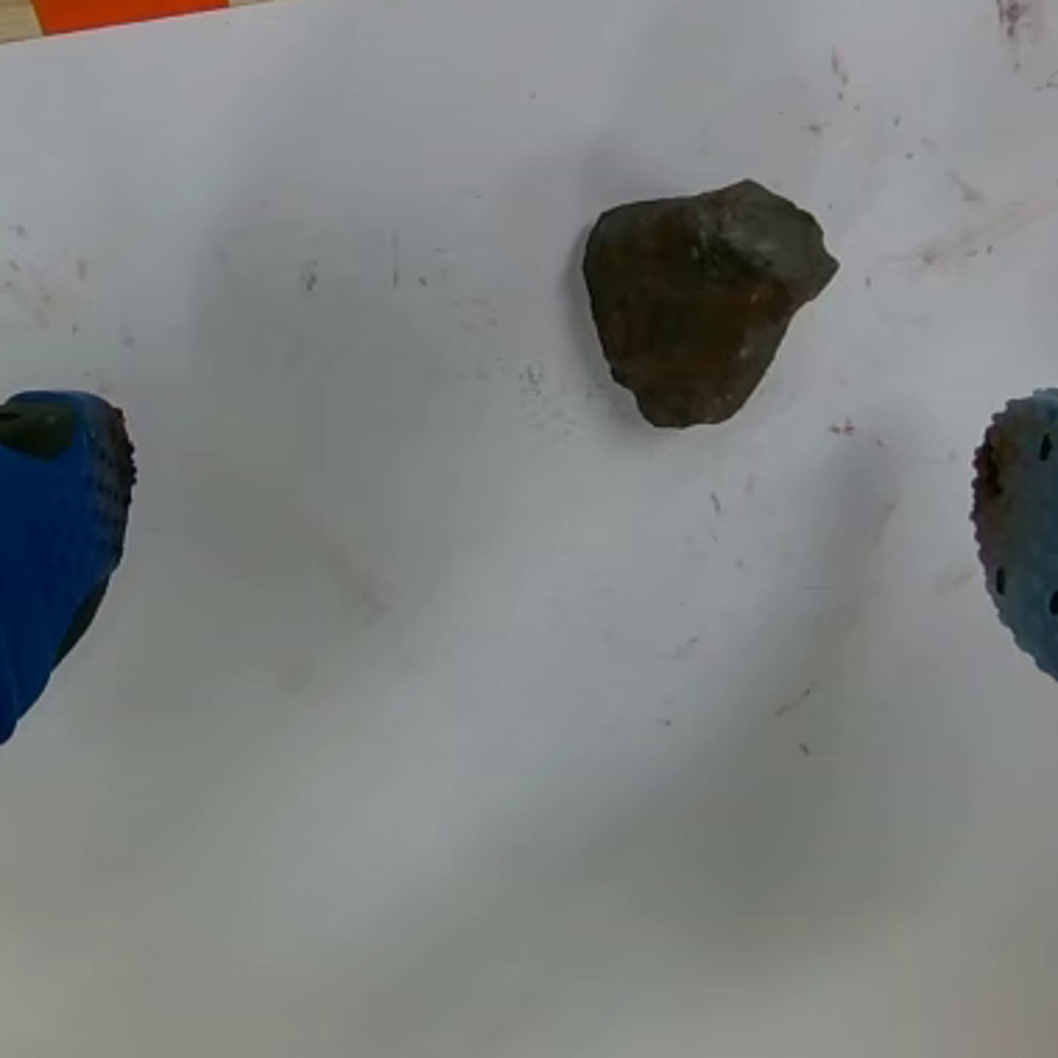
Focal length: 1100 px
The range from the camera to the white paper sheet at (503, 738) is 15 centimeters.
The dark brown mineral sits 11 centimeters from the camera.
